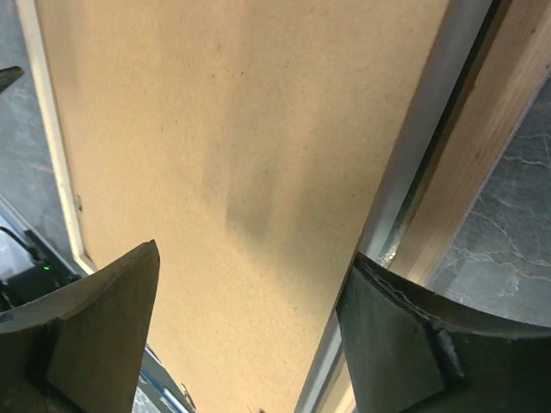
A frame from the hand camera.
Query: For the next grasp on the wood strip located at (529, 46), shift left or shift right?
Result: Right, as far as I can tell.
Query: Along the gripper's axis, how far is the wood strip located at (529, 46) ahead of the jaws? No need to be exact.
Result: 2 centimetres forward.
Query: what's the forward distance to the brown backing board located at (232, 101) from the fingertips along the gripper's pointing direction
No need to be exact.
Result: 6 centimetres or so.
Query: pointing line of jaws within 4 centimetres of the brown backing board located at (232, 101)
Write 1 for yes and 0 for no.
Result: 1
